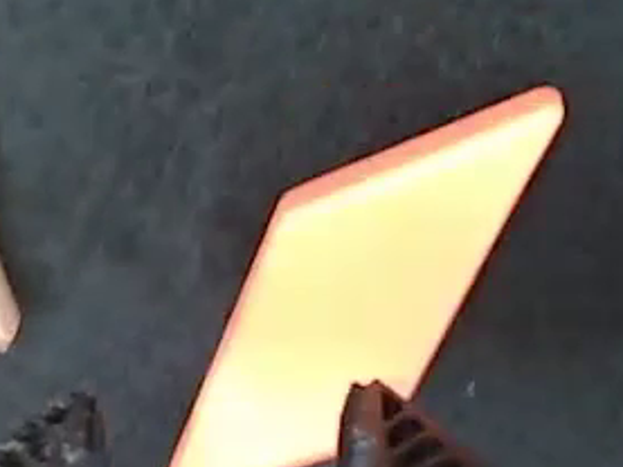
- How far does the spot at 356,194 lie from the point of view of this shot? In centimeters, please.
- 13 centimeters
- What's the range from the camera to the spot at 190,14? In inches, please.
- 5 inches
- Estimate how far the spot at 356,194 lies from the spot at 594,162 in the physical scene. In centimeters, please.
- 3 centimeters
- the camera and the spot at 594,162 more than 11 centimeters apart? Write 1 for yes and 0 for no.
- 1
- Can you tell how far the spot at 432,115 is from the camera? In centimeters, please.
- 13 centimeters
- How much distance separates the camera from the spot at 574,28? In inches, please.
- 5 inches
